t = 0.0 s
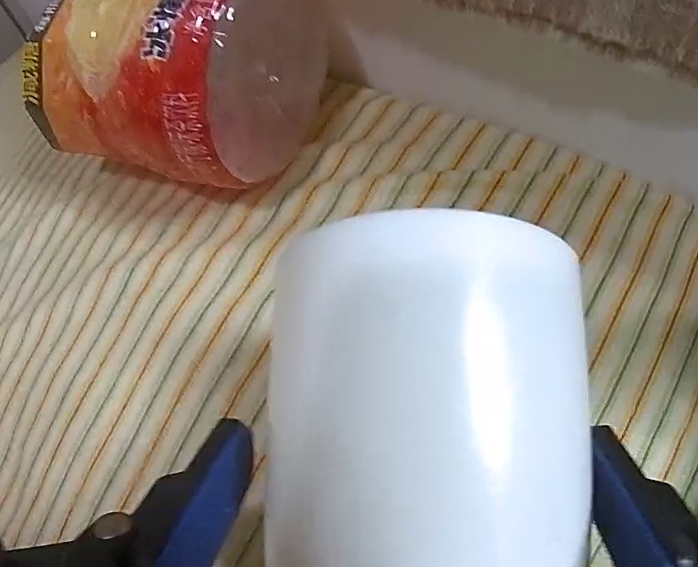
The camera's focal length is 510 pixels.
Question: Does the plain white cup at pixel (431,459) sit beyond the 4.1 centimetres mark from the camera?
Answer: Yes.

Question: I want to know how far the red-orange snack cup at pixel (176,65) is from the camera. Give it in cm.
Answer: 14.1 centimetres.

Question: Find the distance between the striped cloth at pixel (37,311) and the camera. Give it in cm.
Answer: 20.2 centimetres.

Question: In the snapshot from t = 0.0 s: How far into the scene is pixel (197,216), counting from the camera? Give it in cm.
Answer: 20.2 centimetres.

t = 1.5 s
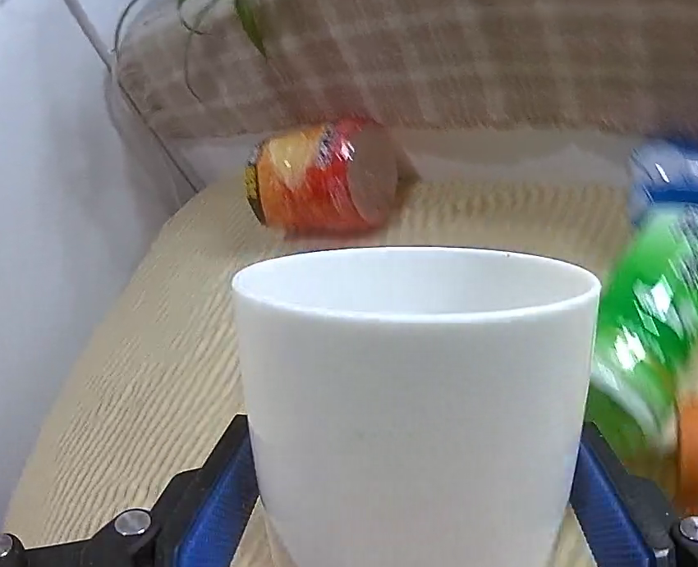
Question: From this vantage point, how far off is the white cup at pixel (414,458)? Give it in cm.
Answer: 7.3 centimetres.

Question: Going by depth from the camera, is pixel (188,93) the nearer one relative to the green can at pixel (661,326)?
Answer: No.

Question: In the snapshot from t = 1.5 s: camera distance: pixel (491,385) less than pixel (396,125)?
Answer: Yes.

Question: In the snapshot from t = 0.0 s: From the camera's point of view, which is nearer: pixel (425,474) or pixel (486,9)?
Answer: Pixel (425,474).

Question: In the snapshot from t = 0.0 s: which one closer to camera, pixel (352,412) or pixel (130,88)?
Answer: Pixel (352,412).

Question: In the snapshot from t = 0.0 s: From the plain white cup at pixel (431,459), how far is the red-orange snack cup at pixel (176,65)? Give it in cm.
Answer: 13.4 centimetres.

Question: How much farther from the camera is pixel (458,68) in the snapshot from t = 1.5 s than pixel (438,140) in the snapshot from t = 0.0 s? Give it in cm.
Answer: 11.9 centimetres.

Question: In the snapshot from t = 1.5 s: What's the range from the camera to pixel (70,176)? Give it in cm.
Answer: 48.4 centimetres.

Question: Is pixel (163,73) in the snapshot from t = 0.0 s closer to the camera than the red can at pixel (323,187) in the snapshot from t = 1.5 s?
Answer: Yes.

